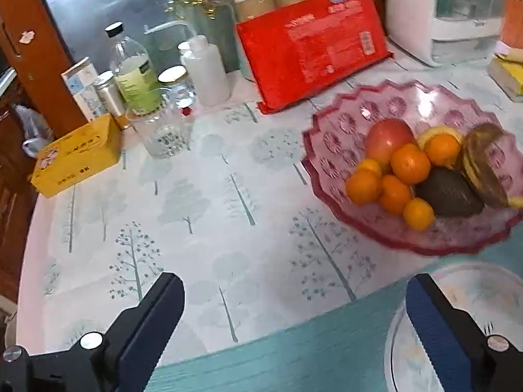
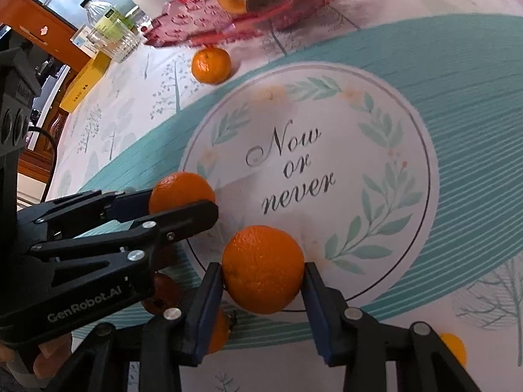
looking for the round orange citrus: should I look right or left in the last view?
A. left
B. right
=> A
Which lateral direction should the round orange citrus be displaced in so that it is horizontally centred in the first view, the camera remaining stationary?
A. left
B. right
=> A
